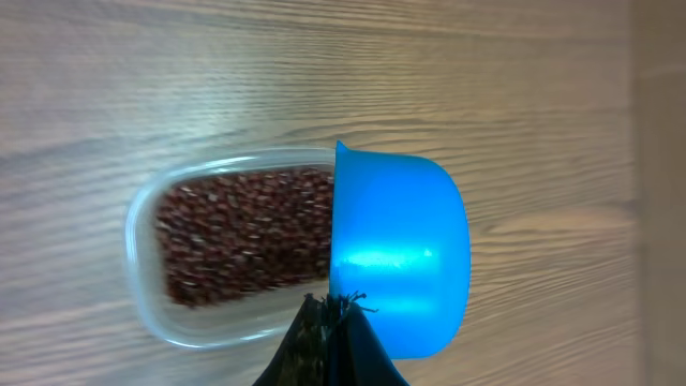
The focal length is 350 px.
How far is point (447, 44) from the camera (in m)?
0.35
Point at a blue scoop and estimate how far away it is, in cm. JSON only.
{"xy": [401, 232], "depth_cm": 10.7}
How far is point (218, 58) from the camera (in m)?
0.27
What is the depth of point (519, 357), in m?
0.40
